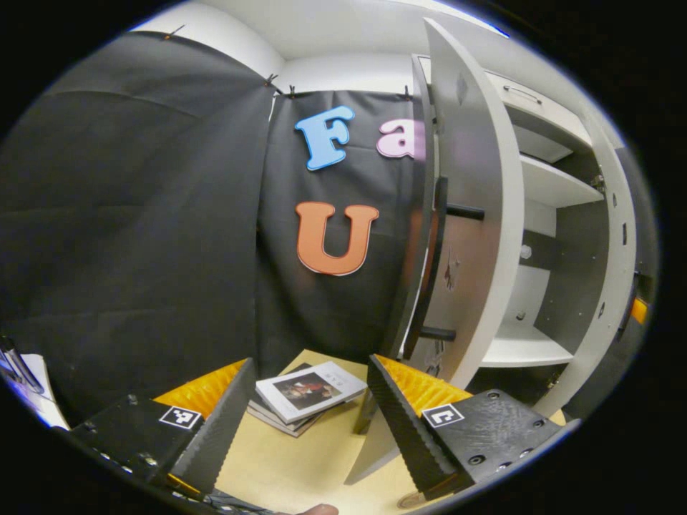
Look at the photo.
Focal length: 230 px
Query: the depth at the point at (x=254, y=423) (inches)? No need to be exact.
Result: 16 inches.
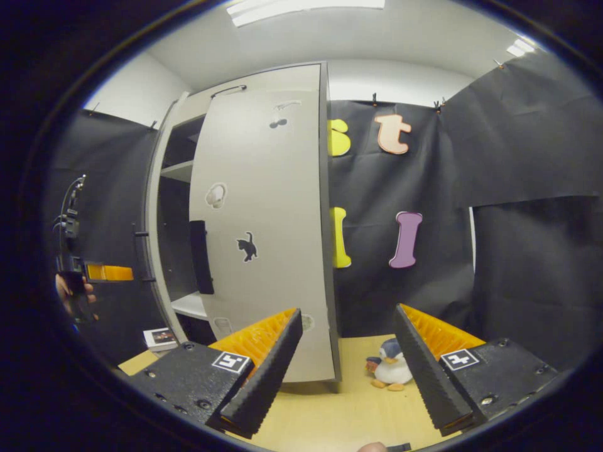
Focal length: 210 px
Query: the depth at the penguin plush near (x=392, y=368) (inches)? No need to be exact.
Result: 17 inches.
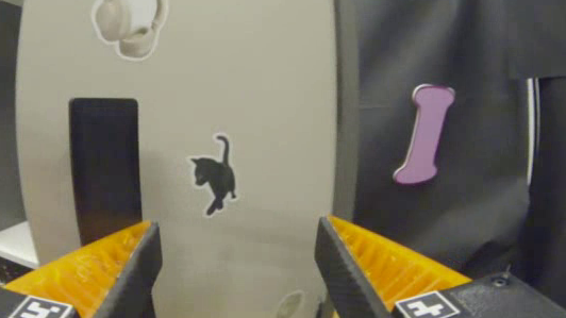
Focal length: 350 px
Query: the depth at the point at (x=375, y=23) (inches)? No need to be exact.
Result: 31 inches.
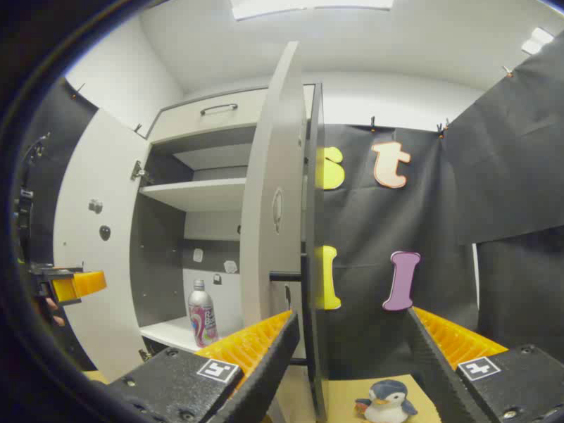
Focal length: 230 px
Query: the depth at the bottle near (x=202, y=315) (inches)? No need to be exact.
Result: 18 inches.
